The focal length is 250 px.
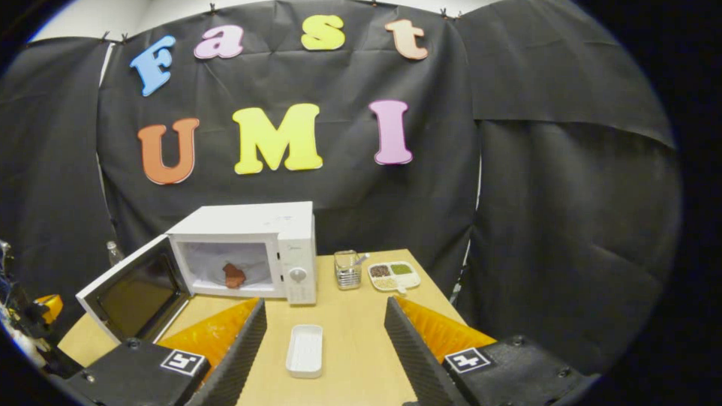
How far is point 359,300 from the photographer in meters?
0.64

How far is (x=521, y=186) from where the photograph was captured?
2.539ft

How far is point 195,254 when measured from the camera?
1.912 ft

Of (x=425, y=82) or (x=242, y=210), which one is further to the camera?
(x=425, y=82)

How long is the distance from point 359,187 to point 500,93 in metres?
0.78

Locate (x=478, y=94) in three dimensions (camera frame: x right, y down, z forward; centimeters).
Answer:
(57.2, -56.2, 90.6)

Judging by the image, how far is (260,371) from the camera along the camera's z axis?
0.34m

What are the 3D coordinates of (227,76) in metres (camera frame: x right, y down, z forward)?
(-0.519, -0.605, 0.735)

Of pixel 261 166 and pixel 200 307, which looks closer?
pixel 200 307

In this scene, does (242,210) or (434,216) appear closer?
(242,210)

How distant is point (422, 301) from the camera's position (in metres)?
0.64

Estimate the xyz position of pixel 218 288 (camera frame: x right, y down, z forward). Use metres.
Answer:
(-0.424, 0.300, 0.586)

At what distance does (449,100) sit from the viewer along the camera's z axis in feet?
3.10

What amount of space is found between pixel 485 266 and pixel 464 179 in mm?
465

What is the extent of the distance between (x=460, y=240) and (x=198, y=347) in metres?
1.20

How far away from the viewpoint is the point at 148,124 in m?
0.68

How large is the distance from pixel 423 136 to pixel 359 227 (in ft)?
1.72

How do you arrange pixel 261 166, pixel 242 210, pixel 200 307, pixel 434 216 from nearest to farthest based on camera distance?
pixel 200 307 < pixel 242 210 < pixel 261 166 < pixel 434 216

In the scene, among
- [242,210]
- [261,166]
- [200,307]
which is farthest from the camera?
[261,166]

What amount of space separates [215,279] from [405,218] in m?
0.81

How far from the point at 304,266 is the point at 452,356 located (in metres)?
0.53

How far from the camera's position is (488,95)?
84.6 cm

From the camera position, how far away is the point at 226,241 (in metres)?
0.53
